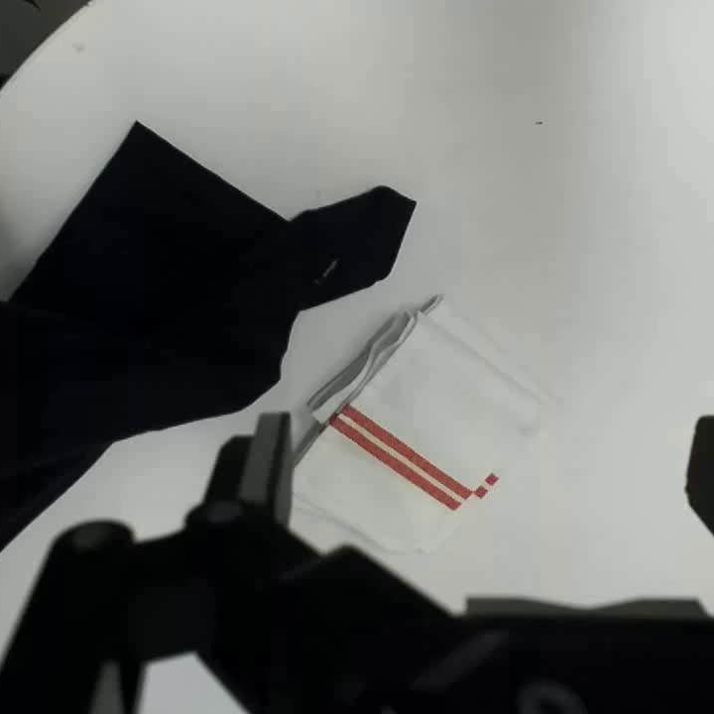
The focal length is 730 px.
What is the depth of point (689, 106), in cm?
48.9
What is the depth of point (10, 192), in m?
0.481
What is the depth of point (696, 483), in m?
0.160
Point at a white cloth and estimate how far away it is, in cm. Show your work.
Location: (426, 410)
Edges: (332, 517), (499, 352)
Span in pixels = √((499 − 332)² + (517 − 352)²) = 235 px
Real span ≈ 18.9 cm
Depth = focal length × real span / span in pixels = 730 × 18.9 / 235 = 58.7 cm
